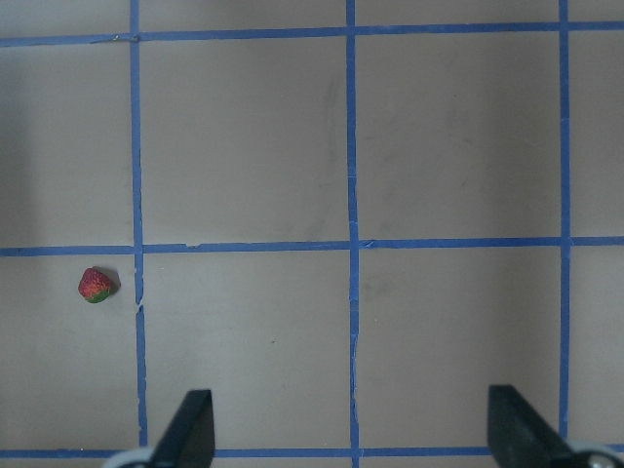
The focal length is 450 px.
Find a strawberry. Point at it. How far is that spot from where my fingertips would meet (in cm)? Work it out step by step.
Where the fingertips would meet: at (347, 398), depth ≈ 16.0 cm
Strawberry: at (96, 285), depth ≈ 48.6 cm
Ahead = object depth - fingertip depth = 48.6 - 16.0 = 32.6 cm
Right of the fingertips ≈ -24.6 cm
Down from the fingertips ≈ -0.4 cm
Distance = sqrt(ahead^2 + right^2 + down^2) = sqrt(32.6^2 + (-24.6)^2 + (-0.4)^2) = 40.8 cm
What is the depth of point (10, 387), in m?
0.518
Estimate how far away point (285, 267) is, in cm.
51.0
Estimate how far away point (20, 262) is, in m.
0.513
